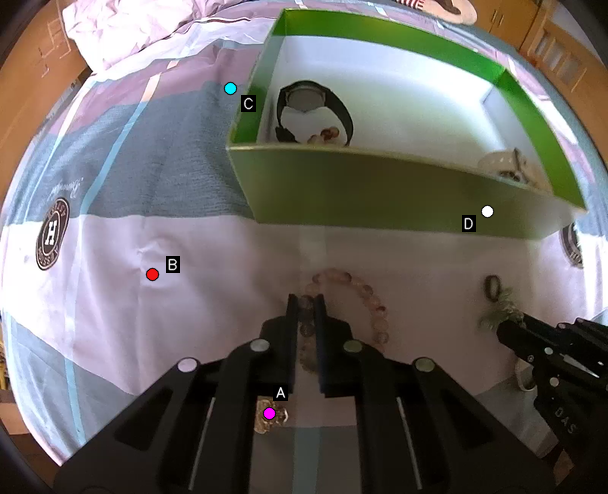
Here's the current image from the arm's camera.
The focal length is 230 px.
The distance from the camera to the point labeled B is 12.9 cm.
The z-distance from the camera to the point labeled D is 10.6 cm.
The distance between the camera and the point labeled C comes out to 18.9 cm.
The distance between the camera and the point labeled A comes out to 10.1 cm.
